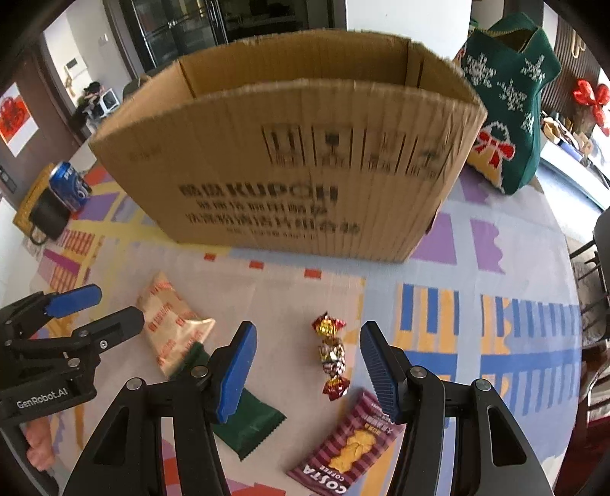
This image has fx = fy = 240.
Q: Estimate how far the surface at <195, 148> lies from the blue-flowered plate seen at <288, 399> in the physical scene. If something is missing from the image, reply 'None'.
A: None
Q: Locate a foil candy with one point. If something is missing from the image, reply 'None'.
A: <332, 357>
